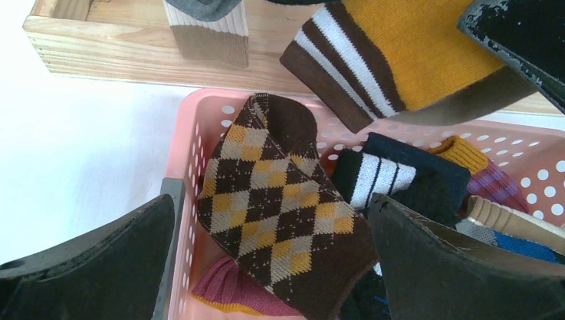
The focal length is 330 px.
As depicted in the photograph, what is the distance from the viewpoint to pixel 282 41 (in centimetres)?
36.0

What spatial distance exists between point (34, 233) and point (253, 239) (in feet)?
0.52

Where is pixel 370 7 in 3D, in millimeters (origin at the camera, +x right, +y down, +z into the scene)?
(39, -67, 147)

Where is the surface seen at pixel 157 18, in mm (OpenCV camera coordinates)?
(-131, -148, 340)

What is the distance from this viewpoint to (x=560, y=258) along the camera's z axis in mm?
212

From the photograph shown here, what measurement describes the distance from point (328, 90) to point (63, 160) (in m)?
0.21

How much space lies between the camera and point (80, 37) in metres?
0.26

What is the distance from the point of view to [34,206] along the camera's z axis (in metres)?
0.24

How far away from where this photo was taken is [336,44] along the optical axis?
0.16 m

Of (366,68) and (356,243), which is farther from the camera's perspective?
(356,243)

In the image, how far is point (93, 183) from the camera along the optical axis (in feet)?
0.82

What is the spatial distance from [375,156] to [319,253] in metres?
0.09

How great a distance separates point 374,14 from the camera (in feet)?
0.48

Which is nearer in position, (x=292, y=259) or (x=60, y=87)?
(x=292, y=259)

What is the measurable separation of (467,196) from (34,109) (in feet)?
1.21

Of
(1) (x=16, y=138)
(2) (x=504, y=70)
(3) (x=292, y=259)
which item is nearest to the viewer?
(2) (x=504, y=70)

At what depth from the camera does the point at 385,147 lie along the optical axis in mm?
244

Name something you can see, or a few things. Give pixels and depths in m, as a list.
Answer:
- brown argyle sock (277, 209): 0.224 m
- pink basket (202, 147): 0.231 m
